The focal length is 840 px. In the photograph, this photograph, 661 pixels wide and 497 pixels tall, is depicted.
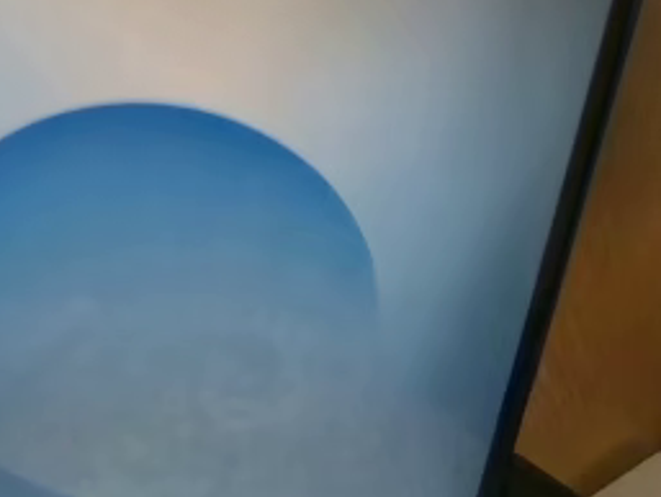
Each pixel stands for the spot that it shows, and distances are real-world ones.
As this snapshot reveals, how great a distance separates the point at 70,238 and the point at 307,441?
0.103 ft

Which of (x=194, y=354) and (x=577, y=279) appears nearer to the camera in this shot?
(x=194, y=354)

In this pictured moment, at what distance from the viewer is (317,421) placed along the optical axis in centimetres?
8.3

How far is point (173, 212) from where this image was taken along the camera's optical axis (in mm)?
70

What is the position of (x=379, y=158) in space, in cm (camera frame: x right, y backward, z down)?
(0.4, -7.1, -0.7)

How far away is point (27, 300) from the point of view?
2.84 inches

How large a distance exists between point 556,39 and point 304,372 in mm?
36

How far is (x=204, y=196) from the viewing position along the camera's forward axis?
0.230 feet

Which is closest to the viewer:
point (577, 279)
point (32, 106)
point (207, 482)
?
point (32, 106)

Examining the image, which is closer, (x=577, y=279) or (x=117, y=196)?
(x=117, y=196)

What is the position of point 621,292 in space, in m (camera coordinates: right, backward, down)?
(0.133, -0.429, 0.020)

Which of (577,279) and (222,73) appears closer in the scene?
(222,73)

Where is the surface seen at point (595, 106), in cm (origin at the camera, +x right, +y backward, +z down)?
(2.1, -7.2, -1.1)

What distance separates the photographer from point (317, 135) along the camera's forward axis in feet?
0.226

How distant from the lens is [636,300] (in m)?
0.441

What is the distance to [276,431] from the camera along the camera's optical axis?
8.3cm

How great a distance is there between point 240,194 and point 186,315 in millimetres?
13

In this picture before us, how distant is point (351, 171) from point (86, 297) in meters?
0.026

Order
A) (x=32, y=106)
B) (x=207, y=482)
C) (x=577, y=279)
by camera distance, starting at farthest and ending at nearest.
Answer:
1. (x=577, y=279)
2. (x=207, y=482)
3. (x=32, y=106)

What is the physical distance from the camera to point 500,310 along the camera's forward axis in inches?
3.13

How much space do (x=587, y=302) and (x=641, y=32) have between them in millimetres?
140

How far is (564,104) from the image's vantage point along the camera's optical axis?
7.1cm
